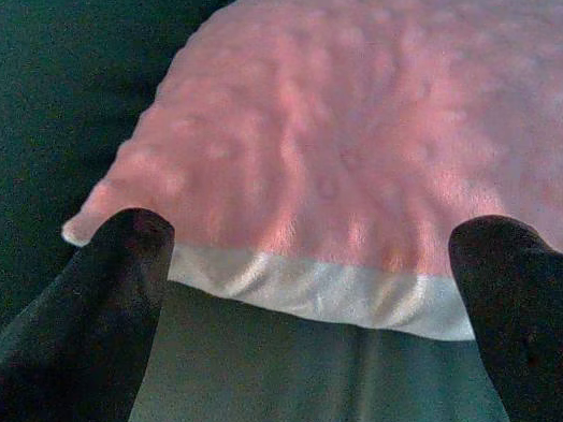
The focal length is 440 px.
Query: What's the depth to the surface at (x=386, y=250)?
Result: 14.3 cm.
Query: From the surface at (x=405, y=5), how far is the surface at (x=201, y=281)?
Result: 16.9 cm.
Query: Which of these two is further from the camera: the surface at (x=44, y=28), the surface at (x=174, y=15)?
Result: The surface at (x=174, y=15).
Query: From the camera's point of view, is the surface at (x=547, y=259) or the surface at (x=363, y=188) farther away?
Result: The surface at (x=363, y=188).
